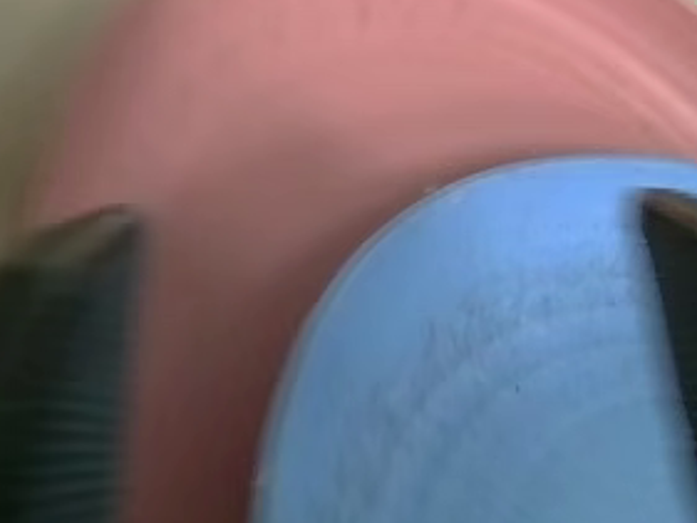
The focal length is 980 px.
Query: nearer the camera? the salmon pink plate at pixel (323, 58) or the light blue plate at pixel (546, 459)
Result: The light blue plate.
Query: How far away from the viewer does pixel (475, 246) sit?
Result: About 0.179m.
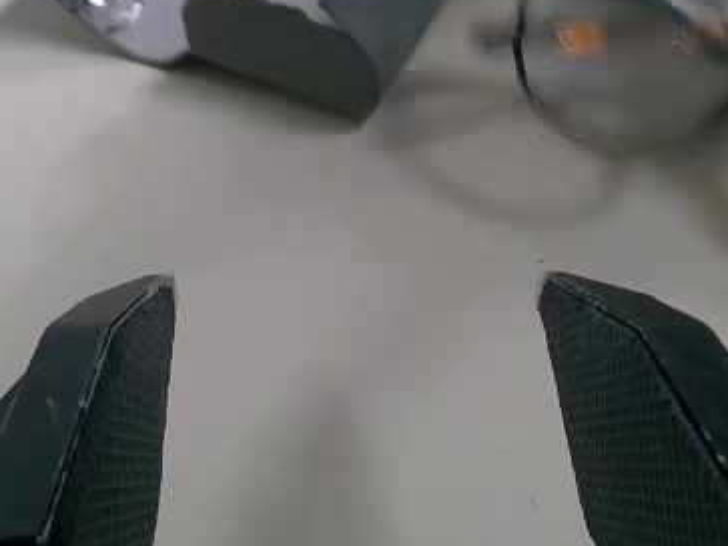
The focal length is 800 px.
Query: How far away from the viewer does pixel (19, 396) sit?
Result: About 0.068m.
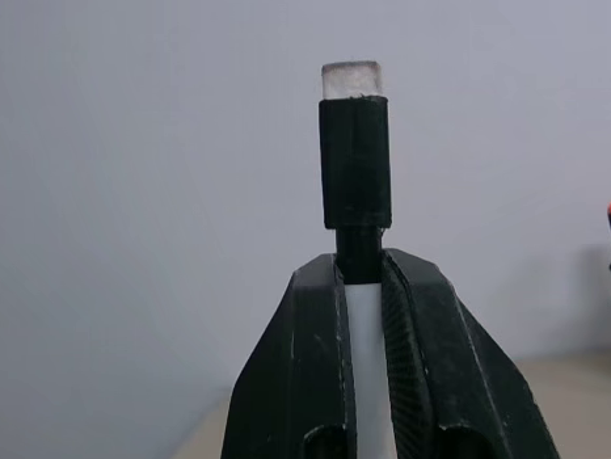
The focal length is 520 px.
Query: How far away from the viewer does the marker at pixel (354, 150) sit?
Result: About 0.097m.
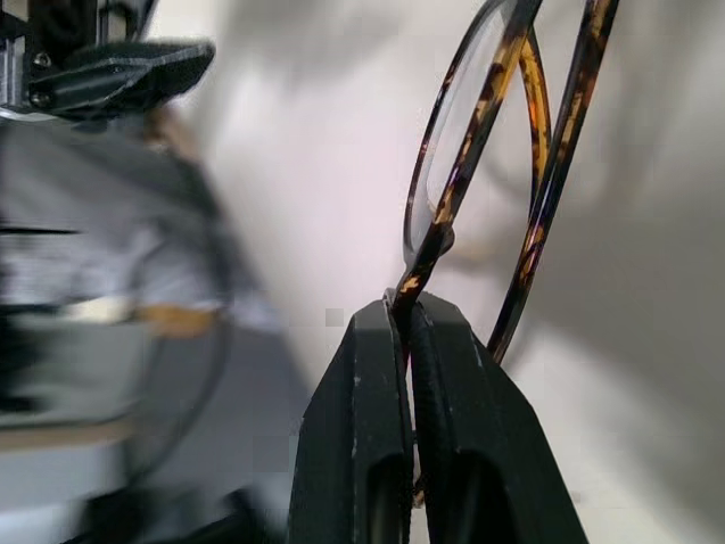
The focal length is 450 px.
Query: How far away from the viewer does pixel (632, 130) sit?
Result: About 0.109m.
